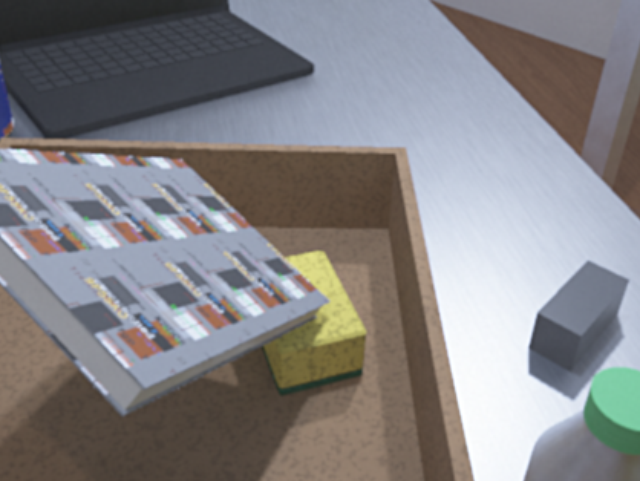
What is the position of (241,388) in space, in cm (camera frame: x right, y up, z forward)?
(-4.8, -9.1, 46.1)

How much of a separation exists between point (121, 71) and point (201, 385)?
45.3 centimetres

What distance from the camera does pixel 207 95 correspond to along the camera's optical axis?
30.29 inches

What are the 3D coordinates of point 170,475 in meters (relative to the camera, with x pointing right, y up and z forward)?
(-0.080, -0.127, 0.412)

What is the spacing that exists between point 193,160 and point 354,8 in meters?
0.554

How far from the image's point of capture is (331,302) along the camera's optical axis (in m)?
0.467

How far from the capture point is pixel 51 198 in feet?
1.081

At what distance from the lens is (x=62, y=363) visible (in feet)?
1.560

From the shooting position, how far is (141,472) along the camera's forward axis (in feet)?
1.357

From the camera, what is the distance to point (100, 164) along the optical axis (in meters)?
0.391

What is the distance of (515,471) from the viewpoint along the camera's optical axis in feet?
1.375

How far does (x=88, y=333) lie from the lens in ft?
0.902

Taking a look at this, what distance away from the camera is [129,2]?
88.4 centimetres

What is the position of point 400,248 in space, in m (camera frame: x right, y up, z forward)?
(0.057, -0.006, 0.520)
